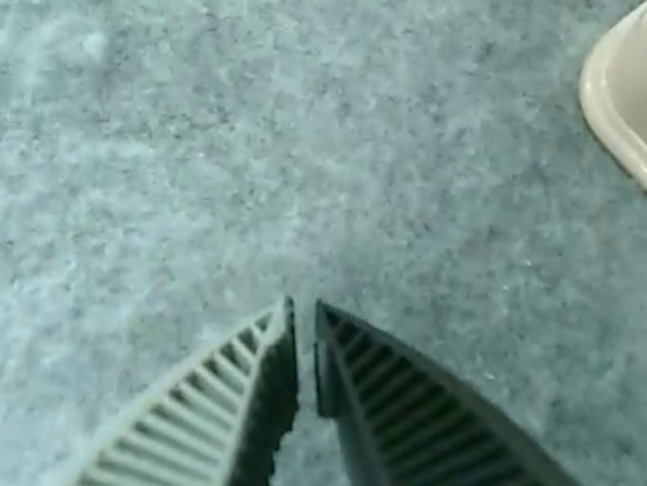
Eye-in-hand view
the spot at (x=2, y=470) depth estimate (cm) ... 16.9
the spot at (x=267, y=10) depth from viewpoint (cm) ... 19.4
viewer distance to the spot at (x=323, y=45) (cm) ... 19.3
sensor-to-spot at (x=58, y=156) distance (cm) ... 18.3
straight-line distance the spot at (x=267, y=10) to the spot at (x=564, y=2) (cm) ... 8.3
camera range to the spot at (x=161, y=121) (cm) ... 18.6
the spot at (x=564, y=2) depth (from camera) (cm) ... 20.0
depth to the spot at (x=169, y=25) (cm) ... 19.1
